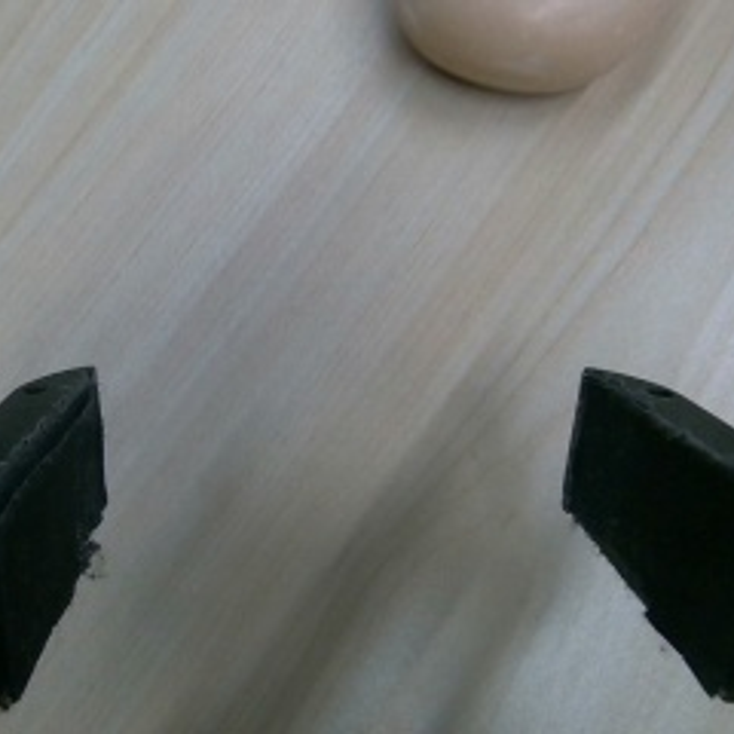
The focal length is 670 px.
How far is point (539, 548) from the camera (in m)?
0.13
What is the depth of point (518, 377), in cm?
13.2
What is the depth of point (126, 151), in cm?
14.9
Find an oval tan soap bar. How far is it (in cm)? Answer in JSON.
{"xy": [533, 47], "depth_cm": 12.6}
